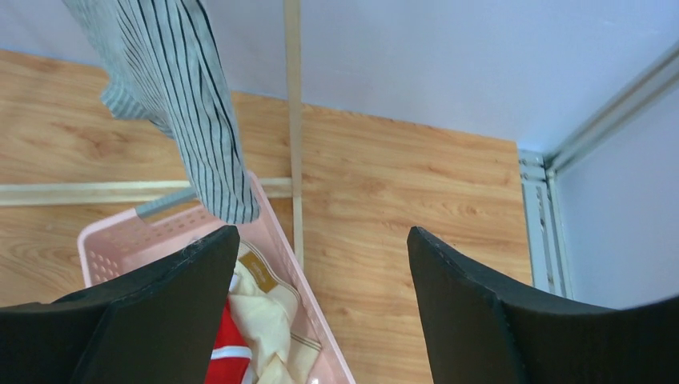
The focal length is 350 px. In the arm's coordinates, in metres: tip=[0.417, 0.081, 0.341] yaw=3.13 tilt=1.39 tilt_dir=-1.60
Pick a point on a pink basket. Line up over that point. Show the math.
Pink basket: at (123, 243)
Spot straight below the gripper: (309, 334)
Error right in the image ≈ -0.236 m
Error up in the image ≈ 0.098 m
Image right, in the arm's axes = (cos(yaw), sin(yaw)) = (cos(3.13), sin(3.13)) = (-1.000, 0.012)
Image up, in the arm's axes = (-sin(yaw), cos(yaw)) = (-0.012, -1.000)
Move = error right · image right + error up · image up = -0.236 · (-1.000, 0.012) + 0.098 · (-0.012, -1.000) = (0.235, -0.101) m
Target = tip + move = (0.417, 0.081) + (0.235, -0.101) = (0.652, -0.020) m
Length of the move = √(0.235² + (-0.101)²) = 0.256 m
Lined up before moving (within 0.02 m)? 0.256 ≥ 0.02, so no
